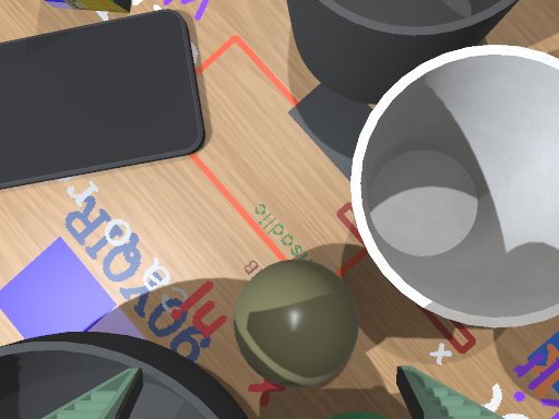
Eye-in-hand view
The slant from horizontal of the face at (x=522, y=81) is 83°.
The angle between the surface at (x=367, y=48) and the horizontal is 89°.
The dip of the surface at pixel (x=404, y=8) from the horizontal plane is 0°.
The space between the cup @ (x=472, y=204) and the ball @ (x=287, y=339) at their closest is 0.8 in.
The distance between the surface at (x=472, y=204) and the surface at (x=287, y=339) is 4.6 in.
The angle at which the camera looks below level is 85°.
